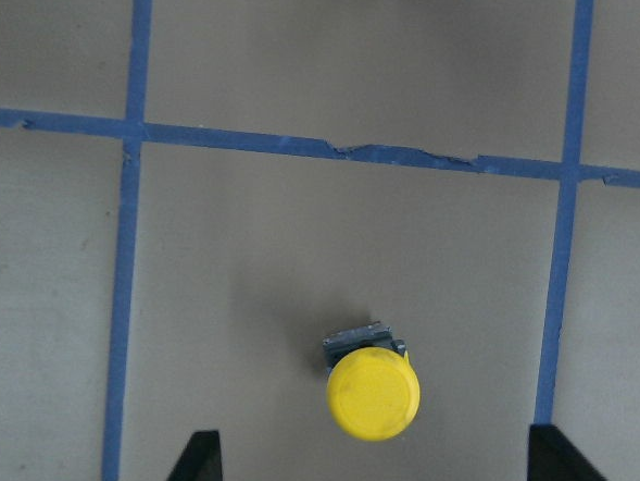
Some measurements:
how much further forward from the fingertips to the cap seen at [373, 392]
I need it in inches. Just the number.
1.9
